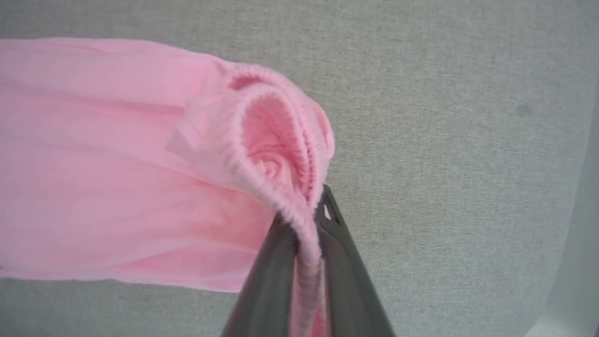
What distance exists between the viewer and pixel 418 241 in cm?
16.9

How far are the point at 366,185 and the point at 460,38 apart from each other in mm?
119

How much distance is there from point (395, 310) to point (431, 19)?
209 millimetres

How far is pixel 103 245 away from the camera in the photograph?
0.474 feet

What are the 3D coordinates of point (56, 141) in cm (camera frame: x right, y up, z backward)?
(-14.8, 1.6, -13.6)

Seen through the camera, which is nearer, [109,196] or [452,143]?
[109,196]

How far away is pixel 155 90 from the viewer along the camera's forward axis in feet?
0.44

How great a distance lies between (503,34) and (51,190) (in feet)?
1.05

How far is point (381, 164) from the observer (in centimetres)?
15.7

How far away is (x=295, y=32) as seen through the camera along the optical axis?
5.55 inches

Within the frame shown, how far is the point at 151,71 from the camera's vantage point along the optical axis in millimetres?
134

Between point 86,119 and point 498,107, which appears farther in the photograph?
point 498,107

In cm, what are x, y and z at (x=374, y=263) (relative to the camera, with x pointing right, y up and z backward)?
(5.5, -7.0, -16.7)

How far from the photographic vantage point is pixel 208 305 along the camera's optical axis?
0.532 feet

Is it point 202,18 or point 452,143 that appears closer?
point 202,18

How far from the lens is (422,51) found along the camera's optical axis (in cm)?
15.2

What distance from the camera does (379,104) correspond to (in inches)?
5.97

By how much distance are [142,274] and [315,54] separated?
182 mm

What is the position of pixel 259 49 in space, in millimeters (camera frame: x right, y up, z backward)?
(-24, 71, -140)

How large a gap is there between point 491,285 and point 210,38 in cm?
27.2

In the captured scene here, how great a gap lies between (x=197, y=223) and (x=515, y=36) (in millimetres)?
254
